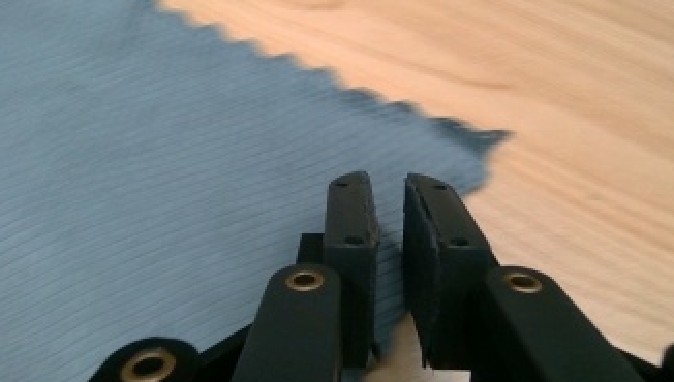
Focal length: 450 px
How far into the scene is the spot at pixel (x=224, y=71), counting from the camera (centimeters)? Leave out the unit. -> 14.0
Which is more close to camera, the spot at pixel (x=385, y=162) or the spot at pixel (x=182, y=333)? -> spot at pixel (x=182, y=333)
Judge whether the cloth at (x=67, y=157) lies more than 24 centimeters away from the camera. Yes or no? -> No.
